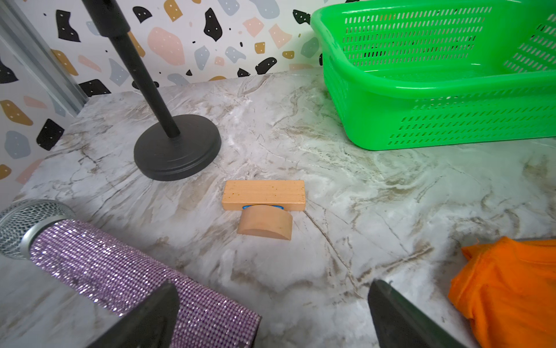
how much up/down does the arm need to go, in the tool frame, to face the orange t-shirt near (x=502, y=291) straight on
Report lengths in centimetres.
4.5 cm down

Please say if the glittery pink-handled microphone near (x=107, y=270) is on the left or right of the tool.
left

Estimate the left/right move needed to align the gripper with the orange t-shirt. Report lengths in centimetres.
16.7 cm to the right

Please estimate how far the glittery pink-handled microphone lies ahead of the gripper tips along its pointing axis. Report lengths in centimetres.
3.3 cm

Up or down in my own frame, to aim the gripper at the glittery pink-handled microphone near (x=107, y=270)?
down

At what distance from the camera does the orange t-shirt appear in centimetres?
14.2 cm

